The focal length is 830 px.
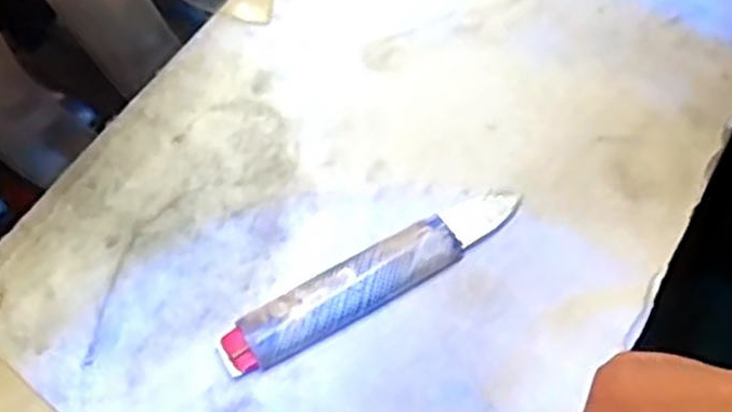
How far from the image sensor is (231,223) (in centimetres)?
42.8

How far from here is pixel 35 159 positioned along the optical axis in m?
0.493

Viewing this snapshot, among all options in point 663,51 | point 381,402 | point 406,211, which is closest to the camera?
point 381,402

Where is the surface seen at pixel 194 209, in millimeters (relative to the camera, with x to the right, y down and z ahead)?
(-88, 2, 433)

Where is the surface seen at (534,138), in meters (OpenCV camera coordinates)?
(0.093, -0.037, 0.452)

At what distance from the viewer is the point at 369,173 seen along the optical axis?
44.3 centimetres

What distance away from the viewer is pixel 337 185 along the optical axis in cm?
44.1

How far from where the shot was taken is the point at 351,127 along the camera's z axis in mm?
456

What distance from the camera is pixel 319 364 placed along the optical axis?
0.396 meters

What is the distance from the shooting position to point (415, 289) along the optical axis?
16.24 inches

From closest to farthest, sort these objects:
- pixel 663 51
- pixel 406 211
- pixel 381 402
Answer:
pixel 381 402
pixel 406 211
pixel 663 51

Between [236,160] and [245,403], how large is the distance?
130 millimetres

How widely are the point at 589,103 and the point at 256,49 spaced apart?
0.632ft

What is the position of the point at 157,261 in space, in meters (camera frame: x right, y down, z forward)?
(-0.104, 0.028, 0.420)

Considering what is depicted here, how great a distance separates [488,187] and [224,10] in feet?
0.612

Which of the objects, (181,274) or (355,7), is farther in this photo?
(355,7)

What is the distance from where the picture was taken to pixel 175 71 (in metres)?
0.467

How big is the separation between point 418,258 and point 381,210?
0.038 meters

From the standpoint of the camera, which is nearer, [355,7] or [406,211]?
[406,211]

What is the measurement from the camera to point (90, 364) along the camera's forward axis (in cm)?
39.7

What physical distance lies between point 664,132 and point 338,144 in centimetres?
18.4

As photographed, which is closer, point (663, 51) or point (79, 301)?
point (79, 301)
